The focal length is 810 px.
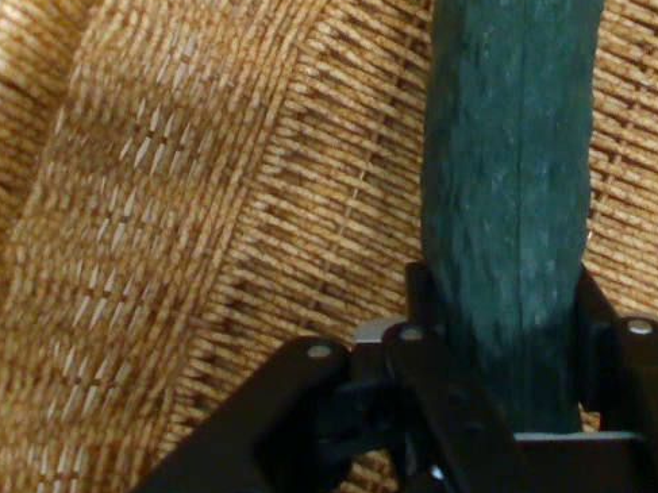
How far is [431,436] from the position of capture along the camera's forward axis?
0.369ft

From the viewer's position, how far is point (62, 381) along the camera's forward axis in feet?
0.685

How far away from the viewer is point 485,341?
16.4 cm

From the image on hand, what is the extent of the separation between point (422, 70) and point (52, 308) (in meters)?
0.112

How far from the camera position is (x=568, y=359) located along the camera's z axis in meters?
0.165

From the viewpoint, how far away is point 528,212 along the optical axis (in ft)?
0.528

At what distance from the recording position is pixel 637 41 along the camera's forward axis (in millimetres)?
211

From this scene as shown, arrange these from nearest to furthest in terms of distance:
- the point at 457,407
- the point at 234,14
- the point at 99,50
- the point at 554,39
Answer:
the point at 457,407 → the point at 554,39 → the point at 99,50 → the point at 234,14

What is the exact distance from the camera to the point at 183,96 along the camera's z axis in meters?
0.203

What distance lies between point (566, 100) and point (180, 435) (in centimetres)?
13.5

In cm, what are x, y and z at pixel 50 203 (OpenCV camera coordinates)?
(-6.2, -1.0, 18.7)

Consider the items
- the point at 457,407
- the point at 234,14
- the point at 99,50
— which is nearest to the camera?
the point at 457,407

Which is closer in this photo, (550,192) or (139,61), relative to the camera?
(550,192)

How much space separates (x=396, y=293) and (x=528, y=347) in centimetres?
6.2

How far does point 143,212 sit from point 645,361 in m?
0.126

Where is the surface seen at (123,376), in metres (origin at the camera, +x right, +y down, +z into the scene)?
(-0.054, 0.034, 0.219)

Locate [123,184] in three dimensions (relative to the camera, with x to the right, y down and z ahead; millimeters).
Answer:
(-50, -15, 201)

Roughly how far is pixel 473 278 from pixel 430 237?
14 mm

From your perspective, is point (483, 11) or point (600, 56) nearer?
point (483, 11)

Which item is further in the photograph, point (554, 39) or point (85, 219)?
point (85, 219)

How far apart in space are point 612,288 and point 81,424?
0.466 feet

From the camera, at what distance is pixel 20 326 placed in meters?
0.194

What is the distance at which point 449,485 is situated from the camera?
10.4 cm
